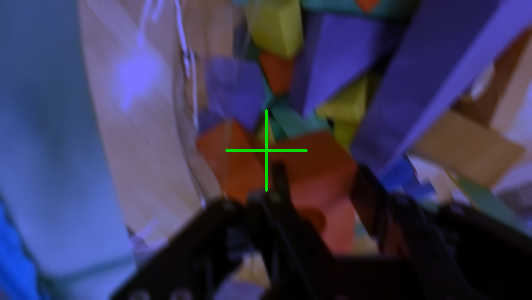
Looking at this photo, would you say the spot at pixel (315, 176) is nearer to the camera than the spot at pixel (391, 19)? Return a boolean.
true

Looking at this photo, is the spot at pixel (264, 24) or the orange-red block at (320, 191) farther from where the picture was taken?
the spot at pixel (264, 24)

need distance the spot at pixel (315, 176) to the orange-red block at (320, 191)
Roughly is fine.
10 mm

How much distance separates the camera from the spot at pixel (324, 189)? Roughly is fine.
157 mm

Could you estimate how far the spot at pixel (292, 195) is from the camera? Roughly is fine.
153 mm

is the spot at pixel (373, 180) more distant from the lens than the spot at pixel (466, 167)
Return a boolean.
false

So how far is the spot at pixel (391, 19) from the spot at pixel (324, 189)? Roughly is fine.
138 mm

